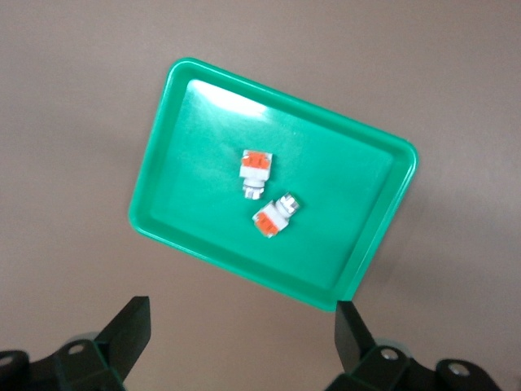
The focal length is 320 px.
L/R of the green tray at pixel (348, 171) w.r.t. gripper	right
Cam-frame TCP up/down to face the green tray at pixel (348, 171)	up
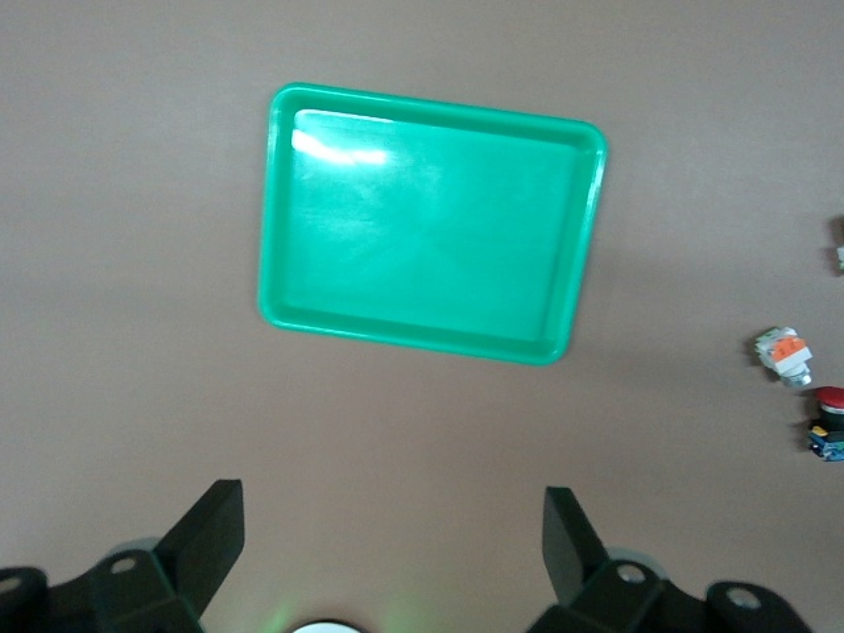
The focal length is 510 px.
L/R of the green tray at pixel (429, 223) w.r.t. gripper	right
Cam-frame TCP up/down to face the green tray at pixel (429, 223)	up
